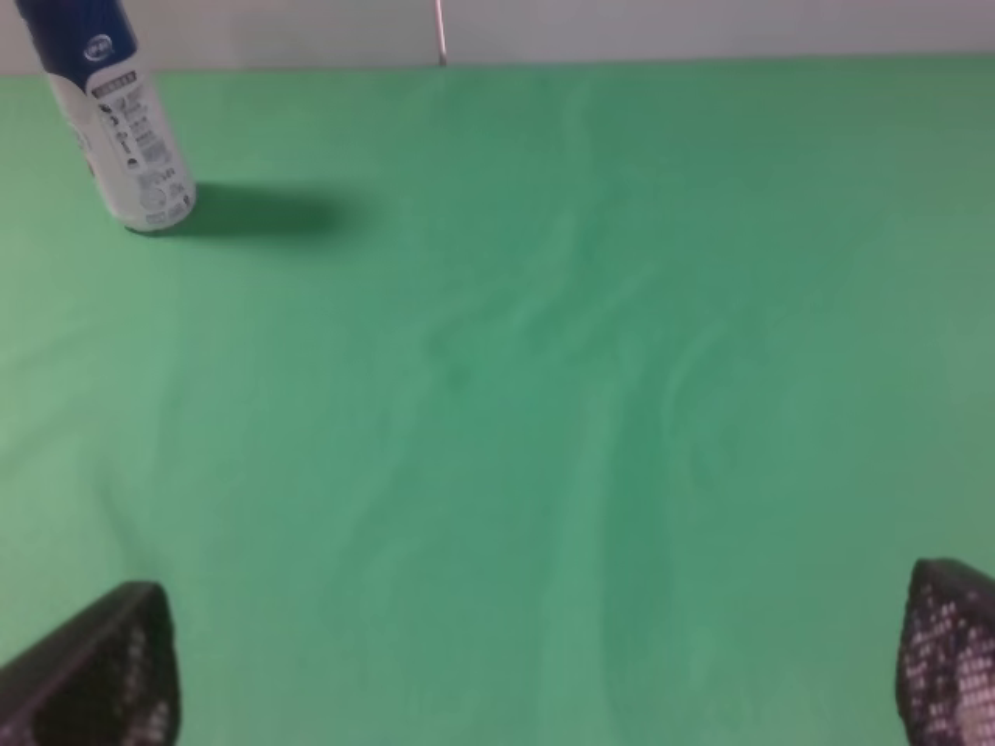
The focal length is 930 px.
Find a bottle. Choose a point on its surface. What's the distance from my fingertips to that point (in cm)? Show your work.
Where the fingertips would meet: pixel (531, 619), depth ≈ 12.0 cm
Bottle: pixel (117, 126), depth ≈ 49.0 cm
Forward = object depth − fingertip depth = 49.0 − 12.0 = 37.0 cm
Right of the fingertips ≈ -20.0 cm
Down from the fingertips ≈ -16.1 cm
Distance = √(forward² + right² + down²) = √(37.0² + (-20.0)² + (-16.1)²) = 45.0 cm
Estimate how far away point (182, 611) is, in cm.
38.8
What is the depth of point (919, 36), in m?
0.633
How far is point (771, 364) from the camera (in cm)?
46.3
